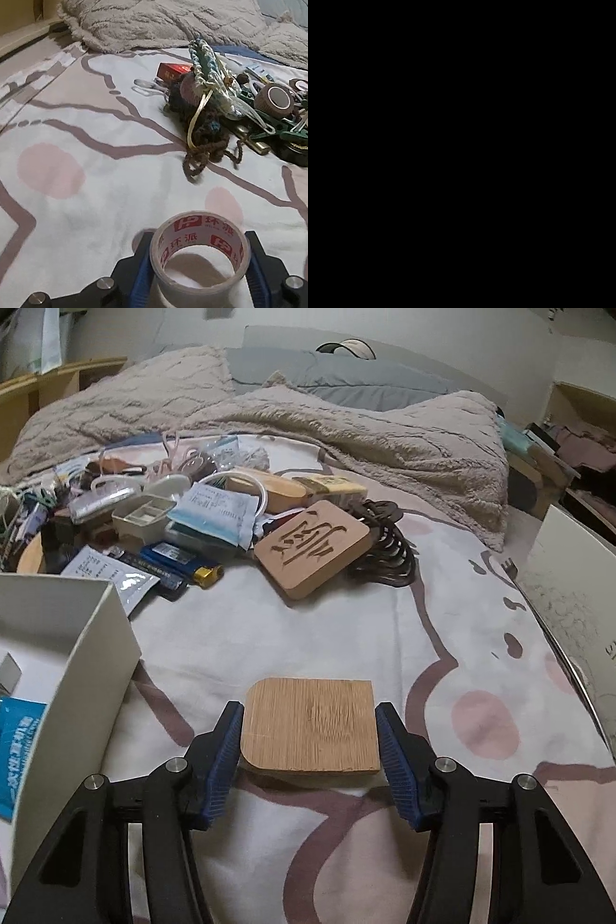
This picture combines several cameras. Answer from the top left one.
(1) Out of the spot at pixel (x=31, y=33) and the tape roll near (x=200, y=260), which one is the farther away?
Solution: spot at pixel (x=31, y=33)
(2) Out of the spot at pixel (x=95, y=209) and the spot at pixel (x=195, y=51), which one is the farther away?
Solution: spot at pixel (x=195, y=51)
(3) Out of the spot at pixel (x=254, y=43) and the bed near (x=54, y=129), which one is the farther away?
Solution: spot at pixel (x=254, y=43)
